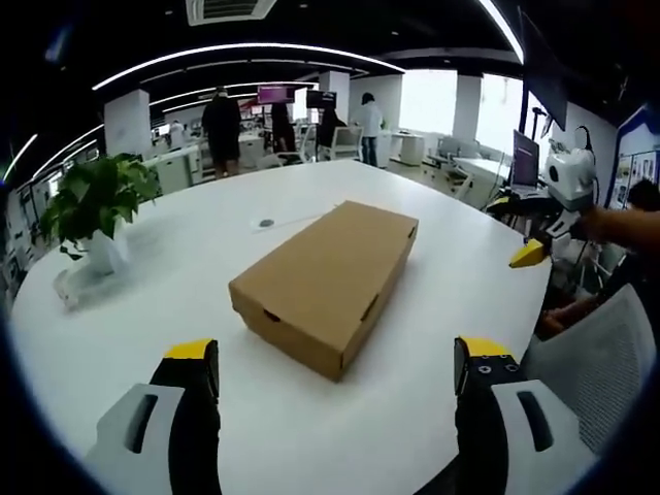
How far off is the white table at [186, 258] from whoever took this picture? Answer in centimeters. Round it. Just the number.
41
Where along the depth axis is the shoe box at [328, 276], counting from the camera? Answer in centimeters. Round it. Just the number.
25
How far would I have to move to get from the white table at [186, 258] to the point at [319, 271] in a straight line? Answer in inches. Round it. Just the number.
14
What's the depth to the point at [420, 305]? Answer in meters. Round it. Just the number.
0.33
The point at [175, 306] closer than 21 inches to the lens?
yes
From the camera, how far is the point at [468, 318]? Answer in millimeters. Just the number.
303
